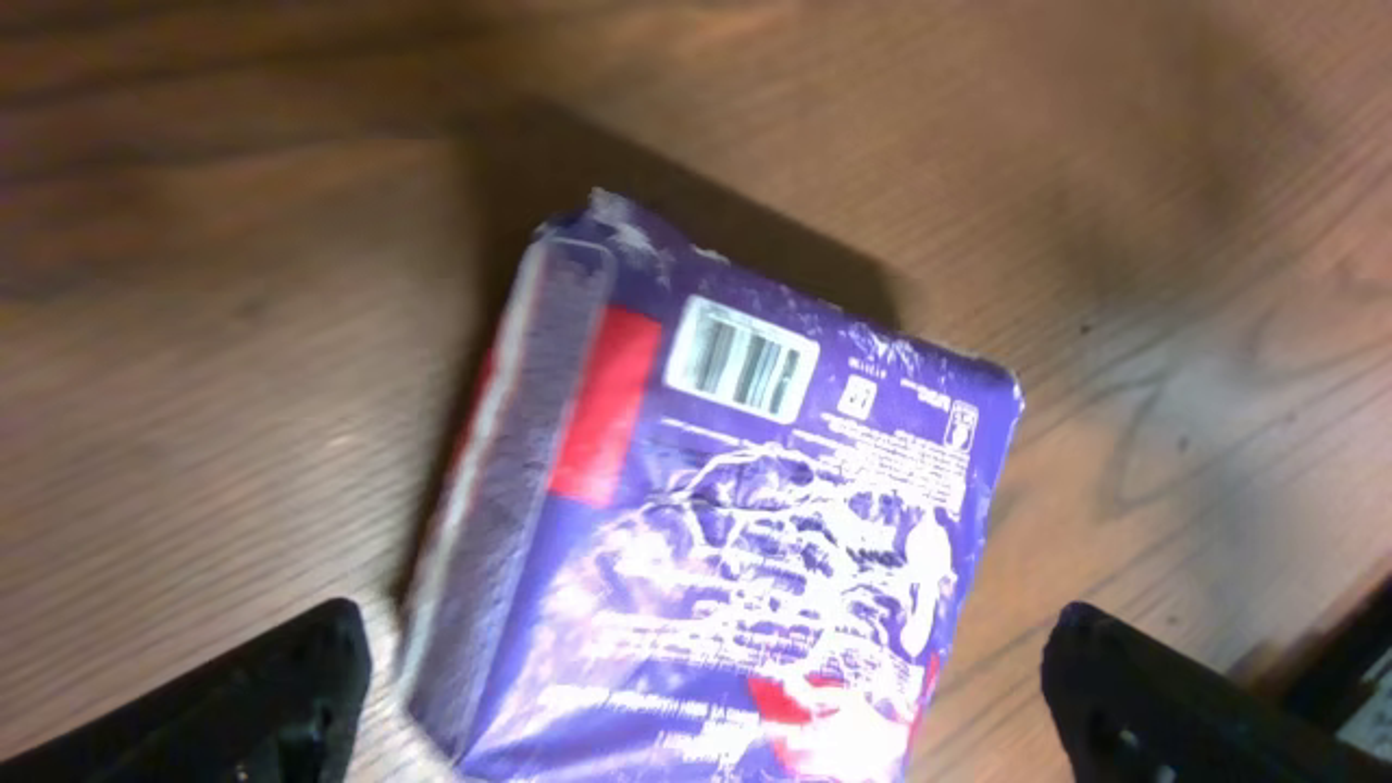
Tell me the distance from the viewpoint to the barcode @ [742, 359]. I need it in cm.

14.3 centimetres

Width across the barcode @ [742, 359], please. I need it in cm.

1.8 centimetres

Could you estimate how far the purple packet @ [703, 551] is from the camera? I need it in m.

0.144 metres

